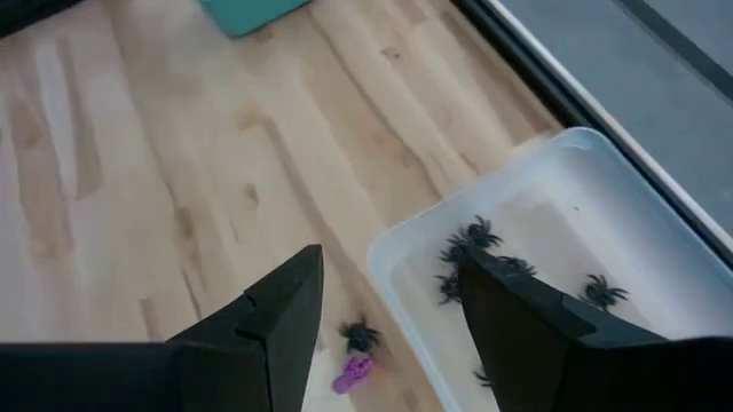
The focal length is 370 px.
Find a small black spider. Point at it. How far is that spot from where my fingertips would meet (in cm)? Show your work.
Where the fingertips would meet: at (398, 266), depth ≈ 10.9 cm
Small black spider: at (477, 235), depth ≈ 30.1 cm
Forward = object depth - fingertip depth = 30.1 - 10.9 = 19.2 cm
Right of the fingertips ≈ 8.3 cm
Down from the fingertips ≈ 0.7 cm
Distance = √(forward² + right² + down²) = √(19.2² + 8.3² + 0.7²) = 20.9 cm
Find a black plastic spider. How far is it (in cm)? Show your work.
Pixel: (362, 337)
Edges: (355, 323), (367, 351)
Size in pixels = √((367 - 355)² + (351 - 323)²) = 30 px
Physical size ≈ 2.3 cm
Depth = focal length · physical size / size in pixels = 370 · 2.3 / 30 = 28.4 cm
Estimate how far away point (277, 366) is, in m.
0.064
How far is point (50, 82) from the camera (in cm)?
42.5
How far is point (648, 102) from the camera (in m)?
1.133
